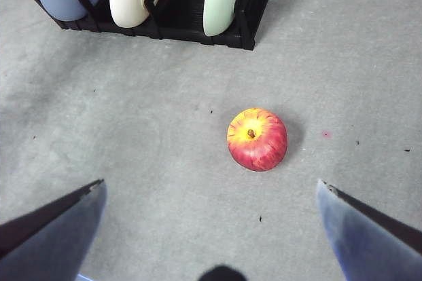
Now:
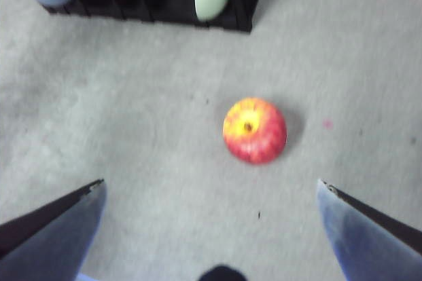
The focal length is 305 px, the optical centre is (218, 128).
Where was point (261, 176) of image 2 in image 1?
[263, 182]
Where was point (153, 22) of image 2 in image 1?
[161, 38]
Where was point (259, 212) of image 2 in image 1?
[260, 216]
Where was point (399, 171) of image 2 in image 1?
[393, 178]
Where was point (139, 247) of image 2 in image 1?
[142, 250]
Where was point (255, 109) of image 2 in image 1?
[258, 117]
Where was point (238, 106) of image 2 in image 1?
[241, 115]
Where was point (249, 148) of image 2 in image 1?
[251, 154]
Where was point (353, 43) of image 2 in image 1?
[349, 61]
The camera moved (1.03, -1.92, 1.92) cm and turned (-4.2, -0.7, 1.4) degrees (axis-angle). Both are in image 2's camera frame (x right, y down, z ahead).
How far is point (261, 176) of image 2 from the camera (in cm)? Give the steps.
In image 1: (263, 182)
Lens distortion: small
With the camera's turn undone = (263, 182) rotated by (4.2, 0.7, -1.4) degrees = (267, 158)
Parallax in y = 158 - 176 = -18 px
Pixels from centre = 158 - 128 = 30 px
Depth = (focal length * move down - pixels from centre * move ahead) / parallax = (305 * (-1.92) - 30 * 1.92) / (-18) = (-585.6 - 57.6) / (-18) = -643.2 / (-18) = 35.7 cm
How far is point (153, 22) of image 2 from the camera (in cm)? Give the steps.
In image 1: (161, 38)
Lens distortion: small
With the camera's turn undone = (161, 38) rotated by (4.2, 0.7, -1.4) degrees = (161, 15)
Parallax in x = 161 - 153 = 8 px, too small to triangulate
Estimated depth: about 50.1 cm
